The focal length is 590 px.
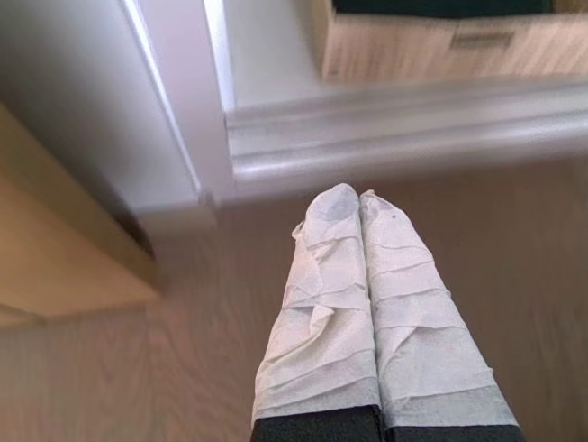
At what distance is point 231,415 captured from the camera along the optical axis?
0.784m

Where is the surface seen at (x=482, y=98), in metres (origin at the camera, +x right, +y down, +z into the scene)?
(0.271, -0.175, 0.849)

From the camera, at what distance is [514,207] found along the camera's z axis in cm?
88.2

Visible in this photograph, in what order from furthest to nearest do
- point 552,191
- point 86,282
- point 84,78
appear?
point 552,191 → point 86,282 → point 84,78

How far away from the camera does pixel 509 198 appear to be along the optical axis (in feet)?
2.908

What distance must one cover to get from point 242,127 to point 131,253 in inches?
10.53

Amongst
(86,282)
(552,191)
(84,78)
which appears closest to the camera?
(84,78)

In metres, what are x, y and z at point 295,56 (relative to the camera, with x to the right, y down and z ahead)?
(0.002, -0.236, 0.853)

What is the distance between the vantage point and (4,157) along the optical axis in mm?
357

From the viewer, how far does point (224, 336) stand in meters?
0.811

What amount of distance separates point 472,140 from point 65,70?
0.571m

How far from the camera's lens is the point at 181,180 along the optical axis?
2.362 ft

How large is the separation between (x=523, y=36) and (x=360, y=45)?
206mm

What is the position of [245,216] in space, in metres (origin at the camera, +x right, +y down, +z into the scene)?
(-0.071, -0.007, 0.857)

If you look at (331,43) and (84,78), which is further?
(331,43)

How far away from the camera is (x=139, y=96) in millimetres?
520

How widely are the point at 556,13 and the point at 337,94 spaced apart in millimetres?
338

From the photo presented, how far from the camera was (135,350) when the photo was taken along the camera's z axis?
800 millimetres

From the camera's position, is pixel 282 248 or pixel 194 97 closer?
pixel 194 97

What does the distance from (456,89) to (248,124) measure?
0.303 metres

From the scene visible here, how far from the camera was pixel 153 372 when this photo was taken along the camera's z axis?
79.4cm

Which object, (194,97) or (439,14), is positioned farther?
(439,14)

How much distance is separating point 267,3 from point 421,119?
0.285m
